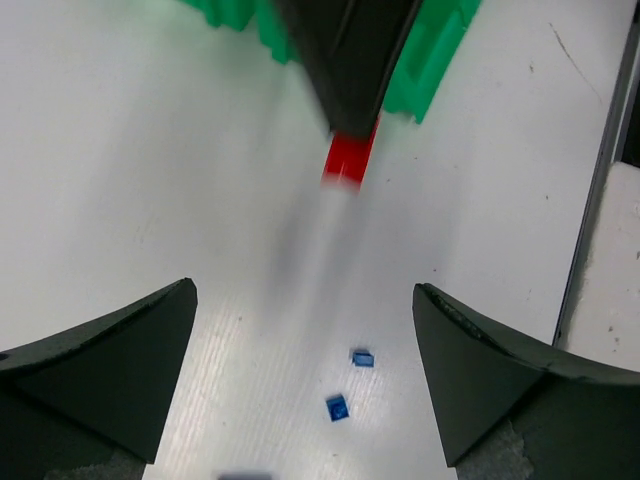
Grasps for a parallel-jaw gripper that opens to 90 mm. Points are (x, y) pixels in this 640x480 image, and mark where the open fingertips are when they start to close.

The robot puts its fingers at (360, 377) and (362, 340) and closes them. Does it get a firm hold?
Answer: Yes

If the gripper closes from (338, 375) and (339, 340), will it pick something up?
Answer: No

